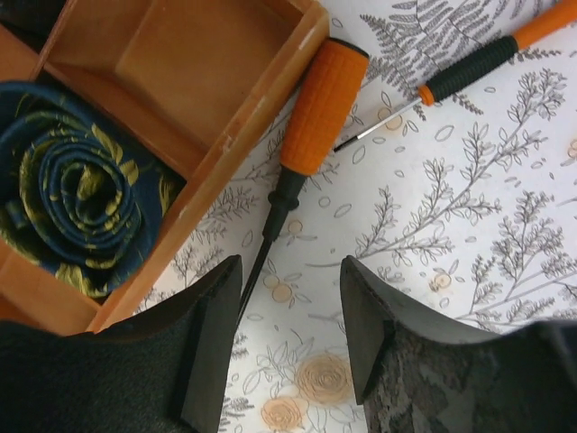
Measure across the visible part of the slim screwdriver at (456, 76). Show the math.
Actual size ~ 1.2 cm
Edges: (450, 66), (463, 88)
Apparent size = sqrt((463 - 450)**2 + (88 - 66)**2) = 26 px
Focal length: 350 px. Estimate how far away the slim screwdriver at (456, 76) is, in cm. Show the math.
Depth = focal length * actual size / apparent size = 350 * 1.2 / 26 = 16.2 cm
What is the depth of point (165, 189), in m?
0.15
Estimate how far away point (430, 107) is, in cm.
18.2
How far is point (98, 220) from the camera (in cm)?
17.2
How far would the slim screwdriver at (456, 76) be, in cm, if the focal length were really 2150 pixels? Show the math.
Depth = focal length * actual size / apparent size = 2150 * 1.2 / 26 = 99.2 cm
